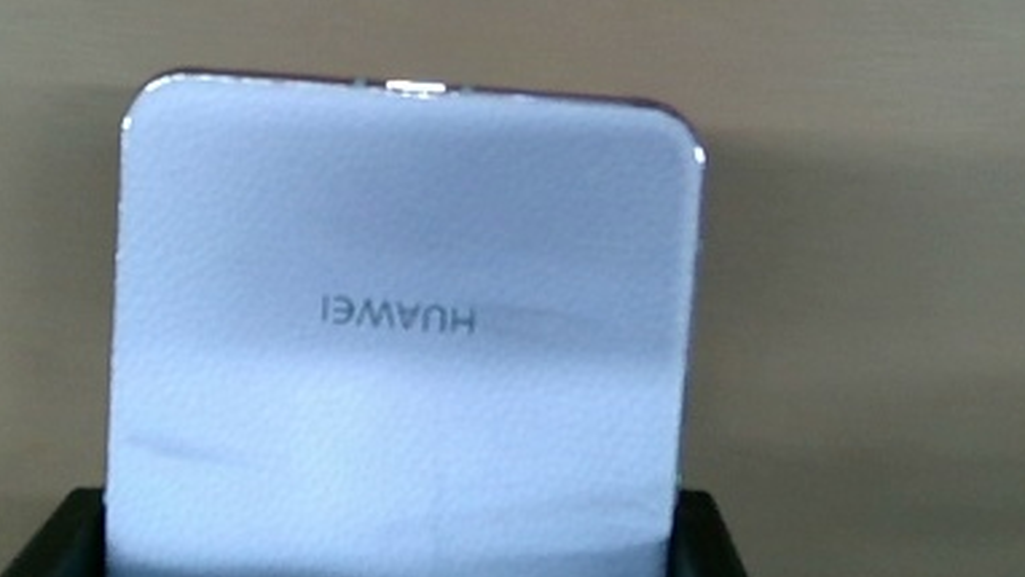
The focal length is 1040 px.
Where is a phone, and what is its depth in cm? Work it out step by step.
Location: (398, 360)
Endpoints: (112, 387), (680, 423)
Size in pixels = √((680 − 112)² + (423 − 387)²) = 569 px
Actual size ≈ 7.4 cm
Distance from the camera = focal length × actual size ÷ size in pixels = 1040 × 7.4 ÷ 569 = 13.5 cm
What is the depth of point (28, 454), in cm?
17.2
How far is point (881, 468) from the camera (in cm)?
18.8
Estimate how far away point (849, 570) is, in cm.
18.8
